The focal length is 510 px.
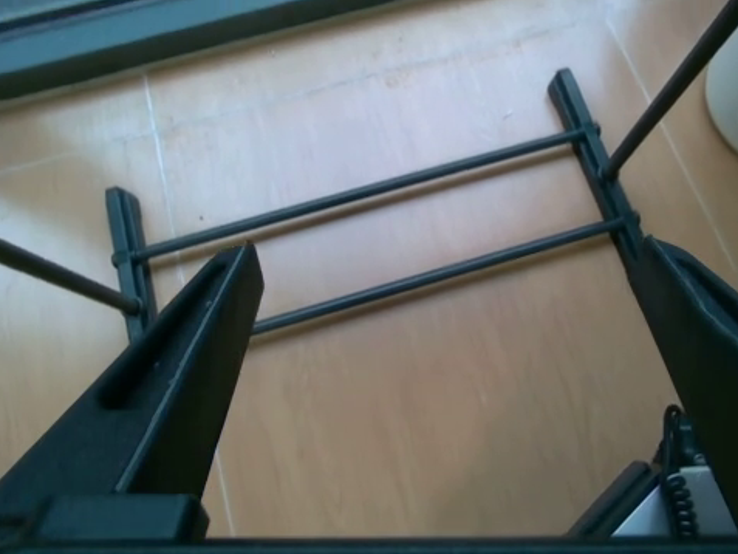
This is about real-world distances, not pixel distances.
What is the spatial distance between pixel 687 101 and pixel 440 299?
54.8 centimetres

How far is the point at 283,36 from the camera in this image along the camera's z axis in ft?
2.882

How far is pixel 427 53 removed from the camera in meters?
0.857

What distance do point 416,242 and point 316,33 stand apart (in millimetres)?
414

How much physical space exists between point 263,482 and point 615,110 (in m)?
0.796

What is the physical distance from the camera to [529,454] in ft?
2.249

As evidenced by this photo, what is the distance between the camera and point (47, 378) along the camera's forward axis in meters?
0.758

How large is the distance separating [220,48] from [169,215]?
30.7 centimetres

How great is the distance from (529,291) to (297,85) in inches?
19.97

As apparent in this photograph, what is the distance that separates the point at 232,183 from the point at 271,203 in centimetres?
7.1

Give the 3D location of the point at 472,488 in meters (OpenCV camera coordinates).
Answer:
(0.143, 0.290, 0.679)

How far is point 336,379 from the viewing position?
730 mm

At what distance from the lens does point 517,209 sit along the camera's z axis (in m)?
0.778

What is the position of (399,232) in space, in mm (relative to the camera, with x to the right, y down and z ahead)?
(50, -68, 780)

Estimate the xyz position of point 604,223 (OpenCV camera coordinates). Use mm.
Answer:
(359, -81, 738)

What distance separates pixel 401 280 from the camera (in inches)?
29.43

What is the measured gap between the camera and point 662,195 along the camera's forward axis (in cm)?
76.8

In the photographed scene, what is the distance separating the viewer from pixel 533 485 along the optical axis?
67.3 cm
